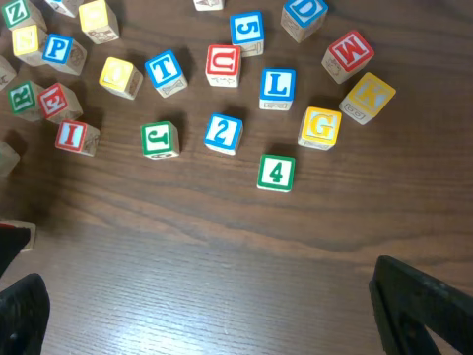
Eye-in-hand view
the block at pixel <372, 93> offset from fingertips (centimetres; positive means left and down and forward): -15.0, -2.2, 21.2
